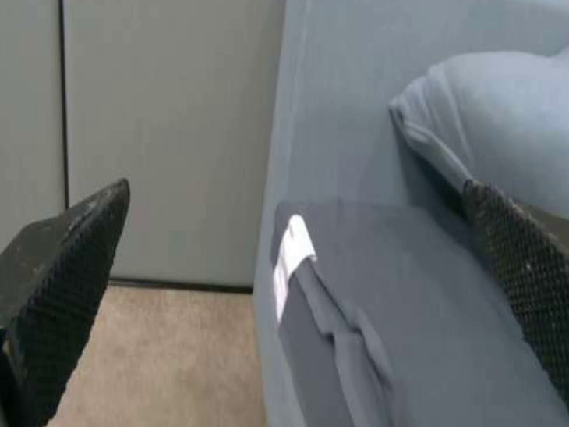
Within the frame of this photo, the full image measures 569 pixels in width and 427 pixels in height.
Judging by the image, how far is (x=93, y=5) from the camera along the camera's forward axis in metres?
0.691

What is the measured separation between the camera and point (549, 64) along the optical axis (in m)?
0.521

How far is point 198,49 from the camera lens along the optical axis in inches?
29.87

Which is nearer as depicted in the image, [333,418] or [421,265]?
[333,418]

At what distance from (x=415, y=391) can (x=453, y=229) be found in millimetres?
330

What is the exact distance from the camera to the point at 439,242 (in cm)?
56.5

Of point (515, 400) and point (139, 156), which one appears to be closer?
point (515, 400)

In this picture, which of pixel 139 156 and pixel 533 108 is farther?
pixel 139 156

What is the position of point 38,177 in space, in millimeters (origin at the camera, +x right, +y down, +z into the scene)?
(-544, -59, 806)

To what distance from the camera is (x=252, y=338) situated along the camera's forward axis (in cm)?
87.2

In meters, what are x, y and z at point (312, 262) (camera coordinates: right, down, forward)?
(0.033, 0.044, 0.461)

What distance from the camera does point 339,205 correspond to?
613mm

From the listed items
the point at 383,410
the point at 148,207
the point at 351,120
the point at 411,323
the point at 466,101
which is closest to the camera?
the point at 383,410

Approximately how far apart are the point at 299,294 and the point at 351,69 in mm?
333

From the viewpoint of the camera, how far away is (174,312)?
87.7cm

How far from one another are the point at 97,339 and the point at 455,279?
67.0 centimetres

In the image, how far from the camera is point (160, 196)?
0.875 m

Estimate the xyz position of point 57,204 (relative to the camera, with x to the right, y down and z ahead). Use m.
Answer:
(-0.522, -0.014, 0.843)

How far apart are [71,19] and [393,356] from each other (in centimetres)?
71.6

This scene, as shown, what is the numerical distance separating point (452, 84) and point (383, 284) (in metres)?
0.259

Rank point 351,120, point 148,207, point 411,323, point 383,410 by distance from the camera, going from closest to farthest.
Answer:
point 383,410, point 411,323, point 351,120, point 148,207

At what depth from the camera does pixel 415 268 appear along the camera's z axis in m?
0.491

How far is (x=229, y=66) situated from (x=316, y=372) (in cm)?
55.2
